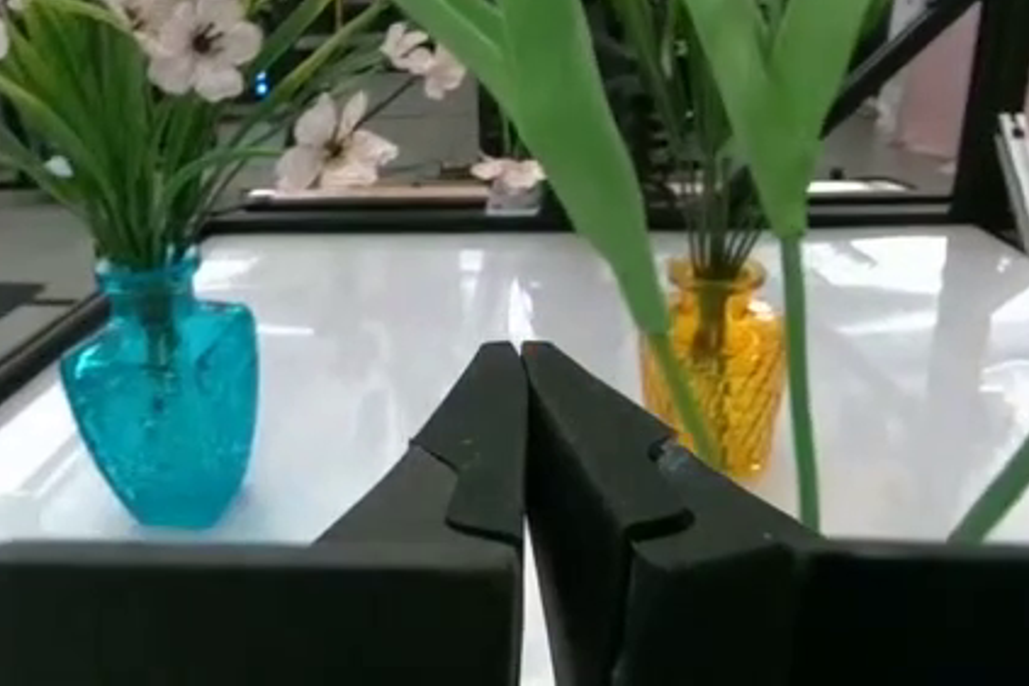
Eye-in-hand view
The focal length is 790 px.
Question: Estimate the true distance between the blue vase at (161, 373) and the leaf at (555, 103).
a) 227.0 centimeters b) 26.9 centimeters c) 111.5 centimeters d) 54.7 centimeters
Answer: b)

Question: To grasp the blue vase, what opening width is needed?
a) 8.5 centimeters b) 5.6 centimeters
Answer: a)

